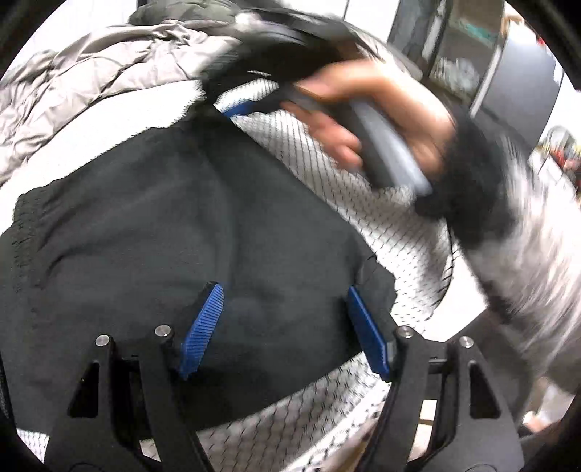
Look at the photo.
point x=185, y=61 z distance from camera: 447 mm
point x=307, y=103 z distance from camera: 146 mm
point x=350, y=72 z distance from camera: 110 mm
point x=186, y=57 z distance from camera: 448 mm
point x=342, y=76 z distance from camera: 111 mm
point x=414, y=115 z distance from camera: 116 mm
